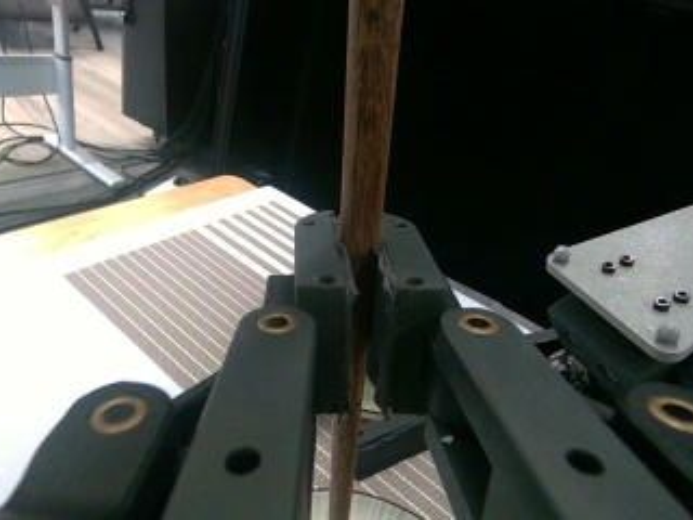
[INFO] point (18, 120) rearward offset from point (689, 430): 1991 millimetres
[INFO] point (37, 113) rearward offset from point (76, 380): 1829 millimetres
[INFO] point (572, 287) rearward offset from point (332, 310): 83 millimetres
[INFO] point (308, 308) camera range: 83 millimetres
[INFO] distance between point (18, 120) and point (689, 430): 2605 millimetres
